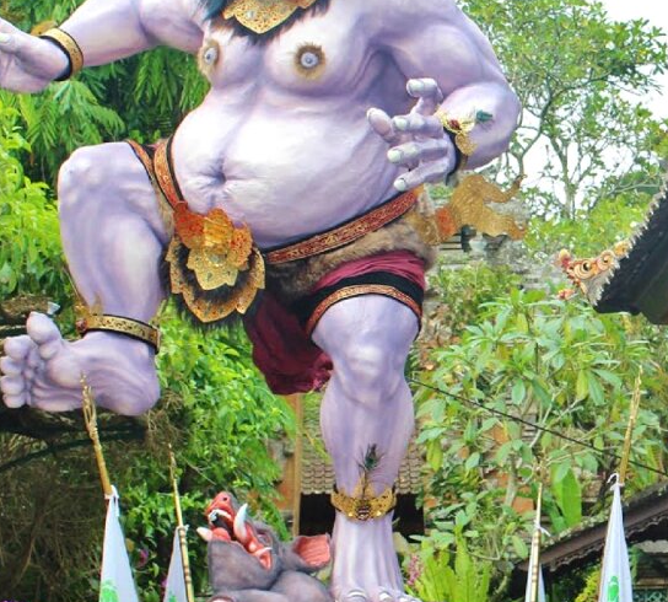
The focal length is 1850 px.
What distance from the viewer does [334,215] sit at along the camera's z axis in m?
6.21

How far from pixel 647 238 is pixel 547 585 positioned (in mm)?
9950

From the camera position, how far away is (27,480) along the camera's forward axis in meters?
11.4

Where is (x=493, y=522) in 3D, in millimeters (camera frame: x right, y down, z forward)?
(1428, 1992, 16575)

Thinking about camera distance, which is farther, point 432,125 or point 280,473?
point 280,473

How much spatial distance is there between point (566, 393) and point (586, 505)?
420 centimetres

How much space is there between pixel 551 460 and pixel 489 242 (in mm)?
4422

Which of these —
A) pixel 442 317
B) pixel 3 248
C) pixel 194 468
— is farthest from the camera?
pixel 442 317

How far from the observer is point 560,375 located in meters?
16.1

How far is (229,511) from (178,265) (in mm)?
853

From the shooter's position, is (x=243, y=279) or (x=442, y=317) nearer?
(x=243, y=279)

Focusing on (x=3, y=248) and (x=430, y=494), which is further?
(x=430, y=494)

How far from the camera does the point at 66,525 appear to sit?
38.3 feet

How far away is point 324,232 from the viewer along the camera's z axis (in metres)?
6.22

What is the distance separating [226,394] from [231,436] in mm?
591

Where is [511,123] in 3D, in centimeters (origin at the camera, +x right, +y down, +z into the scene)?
(59, -59, 617)

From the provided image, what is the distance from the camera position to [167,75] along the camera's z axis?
1500cm

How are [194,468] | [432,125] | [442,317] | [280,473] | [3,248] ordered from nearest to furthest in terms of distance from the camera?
[432,125] → [3,248] → [194,468] → [280,473] → [442,317]

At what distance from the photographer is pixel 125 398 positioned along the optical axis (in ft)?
20.4

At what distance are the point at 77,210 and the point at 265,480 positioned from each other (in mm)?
7555

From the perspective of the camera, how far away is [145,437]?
374 inches

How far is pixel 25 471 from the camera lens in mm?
11314

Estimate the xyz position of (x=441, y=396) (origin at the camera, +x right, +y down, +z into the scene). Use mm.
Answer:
(918, 814, 15794)
